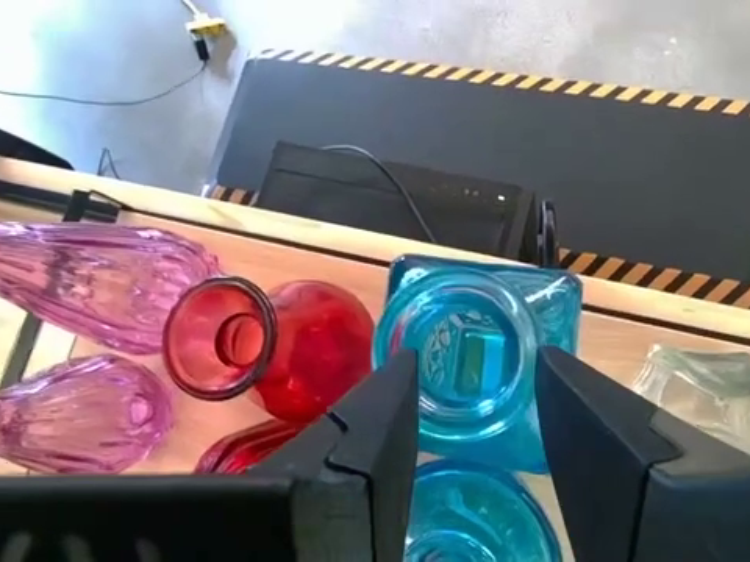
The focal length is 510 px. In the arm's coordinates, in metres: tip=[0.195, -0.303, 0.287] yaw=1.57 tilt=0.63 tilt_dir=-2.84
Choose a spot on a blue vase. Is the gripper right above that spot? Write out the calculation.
Blue vase: pixel (466, 352)
Spot straight below the gripper: (491, 373)
Offset right in the image: about -0.006 m
Offset up in the image: about 0.005 m
Image right, in the arm's axes = (cos(yaw), sin(yaw)) = (cos(1.57), sin(1.57)) = (0.001, 1.000)
Image up, in the arm's axes = (-sin(yaw), cos(yaw)) = (-1.000, 0.001)
Move = offset right * image right + offset up * image up = -0.006 * (0.001, 1.000) + 0.005 * (-1.000, 0.001) = (-0.005, -0.006) m
New position = tip + move = (0.195, -0.303) + (-0.005, -0.006) = (0.190, -0.309) m
Length of the move = sqrt((-0.005)^2 + (-0.006)^2) = 0.008 m
Lined up (within 0.02 m)? 0.008 < 0.02, so yes
